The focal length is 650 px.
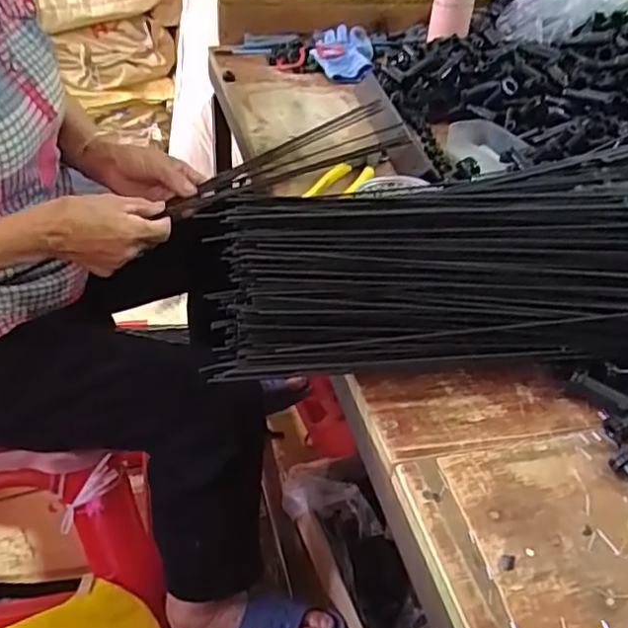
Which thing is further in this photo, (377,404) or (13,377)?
(13,377)

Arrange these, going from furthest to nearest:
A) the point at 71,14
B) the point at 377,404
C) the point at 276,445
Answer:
the point at 71,14, the point at 276,445, the point at 377,404

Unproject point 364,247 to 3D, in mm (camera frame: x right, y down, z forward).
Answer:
(38, -49, 487)

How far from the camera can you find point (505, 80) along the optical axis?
83.3cm

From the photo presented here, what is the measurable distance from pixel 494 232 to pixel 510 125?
37.5 centimetres

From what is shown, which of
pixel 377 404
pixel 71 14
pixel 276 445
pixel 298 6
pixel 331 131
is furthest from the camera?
pixel 71 14

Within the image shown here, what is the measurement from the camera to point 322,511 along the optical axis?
1.004m

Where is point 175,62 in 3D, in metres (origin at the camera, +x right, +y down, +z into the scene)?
(-0.471, -0.851, 2.199)

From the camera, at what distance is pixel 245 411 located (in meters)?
0.672

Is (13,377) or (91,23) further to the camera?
(91,23)

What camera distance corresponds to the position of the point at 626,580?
374 millimetres

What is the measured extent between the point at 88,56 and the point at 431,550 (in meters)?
2.157

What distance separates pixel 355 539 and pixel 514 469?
2.028 feet

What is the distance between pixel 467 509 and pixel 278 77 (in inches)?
30.71

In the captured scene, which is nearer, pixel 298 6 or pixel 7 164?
pixel 7 164

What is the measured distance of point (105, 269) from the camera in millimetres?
659

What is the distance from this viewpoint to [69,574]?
108.4cm

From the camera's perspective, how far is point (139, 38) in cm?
213.0

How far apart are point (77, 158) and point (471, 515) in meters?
0.636

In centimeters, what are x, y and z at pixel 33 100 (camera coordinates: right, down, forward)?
(-30.3, -23.0, 69.4)

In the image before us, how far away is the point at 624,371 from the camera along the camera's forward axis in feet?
1.620

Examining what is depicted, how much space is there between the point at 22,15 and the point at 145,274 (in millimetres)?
351

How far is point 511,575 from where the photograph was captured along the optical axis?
0.373 metres
